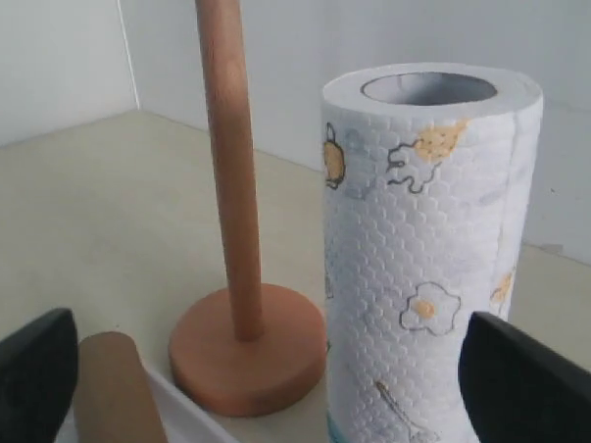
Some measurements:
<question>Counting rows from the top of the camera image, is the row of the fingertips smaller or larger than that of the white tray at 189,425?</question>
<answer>smaller</answer>
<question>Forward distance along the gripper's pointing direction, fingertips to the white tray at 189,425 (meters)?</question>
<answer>0.174</answer>
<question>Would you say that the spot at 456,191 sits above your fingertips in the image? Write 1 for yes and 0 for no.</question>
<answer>1</answer>
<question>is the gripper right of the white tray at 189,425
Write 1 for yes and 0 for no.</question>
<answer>1</answer>
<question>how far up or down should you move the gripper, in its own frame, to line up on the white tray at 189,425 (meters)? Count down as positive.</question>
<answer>0.192</answer>
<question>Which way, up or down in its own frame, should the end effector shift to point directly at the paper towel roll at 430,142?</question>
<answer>up</answer>
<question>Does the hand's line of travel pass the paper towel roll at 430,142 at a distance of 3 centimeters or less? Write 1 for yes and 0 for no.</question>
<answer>0</answer>
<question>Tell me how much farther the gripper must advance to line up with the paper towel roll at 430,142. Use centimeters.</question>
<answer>5.2</answer>
